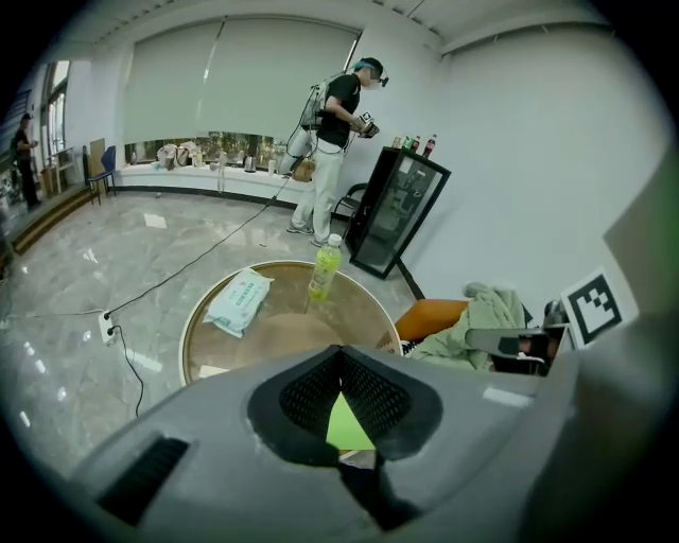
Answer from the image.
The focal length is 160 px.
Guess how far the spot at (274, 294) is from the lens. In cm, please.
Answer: approximately 45.4cm
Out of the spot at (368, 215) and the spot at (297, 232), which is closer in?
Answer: the spot at (368, 215)
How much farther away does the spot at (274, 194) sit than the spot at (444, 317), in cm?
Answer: approximately 137.3cm
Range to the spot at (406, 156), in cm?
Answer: approximately 93.9cm
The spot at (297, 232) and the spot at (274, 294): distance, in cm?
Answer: approximately 130.3cm
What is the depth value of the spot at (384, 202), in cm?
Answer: approximately 115.4cm
